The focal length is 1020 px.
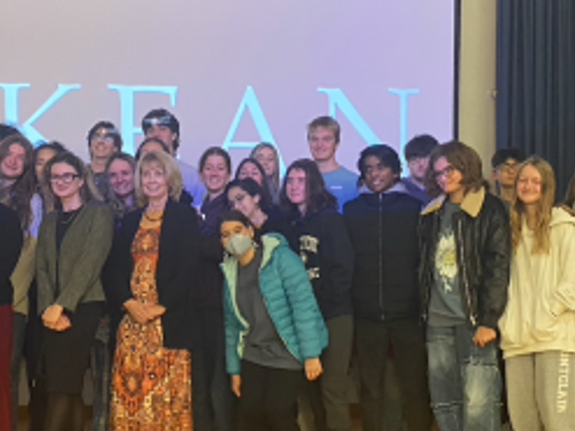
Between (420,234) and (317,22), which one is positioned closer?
(420,234)

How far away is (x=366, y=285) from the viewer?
14.7 feet

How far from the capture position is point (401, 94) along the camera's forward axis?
6300 millimetres

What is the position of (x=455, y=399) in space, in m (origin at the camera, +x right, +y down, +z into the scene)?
(0.71, 0.79, 4.37)

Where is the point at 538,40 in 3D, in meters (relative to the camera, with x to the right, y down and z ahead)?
(1.52, -1.05, 6.37)

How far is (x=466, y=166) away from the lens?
4350 millimetres

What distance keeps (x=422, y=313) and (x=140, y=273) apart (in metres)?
1.23

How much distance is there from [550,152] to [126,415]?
3.28m

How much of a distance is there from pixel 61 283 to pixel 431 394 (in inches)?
65.1

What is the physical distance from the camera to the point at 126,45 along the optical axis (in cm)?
610

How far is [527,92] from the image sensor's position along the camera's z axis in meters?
6.35

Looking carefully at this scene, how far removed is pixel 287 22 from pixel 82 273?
2.59 metres

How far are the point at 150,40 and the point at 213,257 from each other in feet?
6.99

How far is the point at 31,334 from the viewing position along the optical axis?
4592mm

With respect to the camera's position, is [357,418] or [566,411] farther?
[357,418]

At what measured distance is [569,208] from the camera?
173 inches

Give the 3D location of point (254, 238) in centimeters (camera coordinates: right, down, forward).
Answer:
(-15, 10, 449)

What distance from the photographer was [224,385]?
4.63 m

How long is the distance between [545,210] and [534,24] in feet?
8.12

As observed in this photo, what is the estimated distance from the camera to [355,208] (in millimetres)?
4578

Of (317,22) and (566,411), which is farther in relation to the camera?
(317,22)
